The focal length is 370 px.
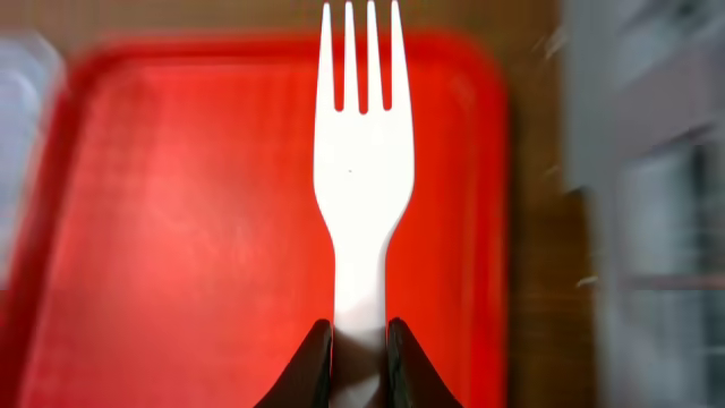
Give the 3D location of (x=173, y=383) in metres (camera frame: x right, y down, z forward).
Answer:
(-0.109, 0.106, 0.215)

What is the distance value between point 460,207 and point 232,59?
0.599 ft

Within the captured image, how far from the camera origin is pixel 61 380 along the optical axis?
22.5 centimetres

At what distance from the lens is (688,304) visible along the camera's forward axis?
15.6 cm

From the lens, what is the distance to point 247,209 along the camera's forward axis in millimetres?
232

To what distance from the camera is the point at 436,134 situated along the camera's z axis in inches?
8.89

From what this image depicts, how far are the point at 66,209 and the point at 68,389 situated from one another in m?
0.116

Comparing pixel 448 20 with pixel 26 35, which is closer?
pixel 448 20

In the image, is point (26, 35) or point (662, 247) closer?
point (662, 247)

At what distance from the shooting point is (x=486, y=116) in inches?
8.51

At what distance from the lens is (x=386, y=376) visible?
0.267 feet

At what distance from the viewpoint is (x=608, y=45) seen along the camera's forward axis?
179mm

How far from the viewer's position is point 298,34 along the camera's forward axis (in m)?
0.240

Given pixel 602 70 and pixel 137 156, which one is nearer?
pixel 602 70

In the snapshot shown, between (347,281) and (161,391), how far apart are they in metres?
0.192

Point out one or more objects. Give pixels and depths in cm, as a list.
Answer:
- white plastic fork (363,170): 10.4 cm

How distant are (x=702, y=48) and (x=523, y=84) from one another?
10.6 centimetres

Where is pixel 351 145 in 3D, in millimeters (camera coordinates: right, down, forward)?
(-2, -17, 108)
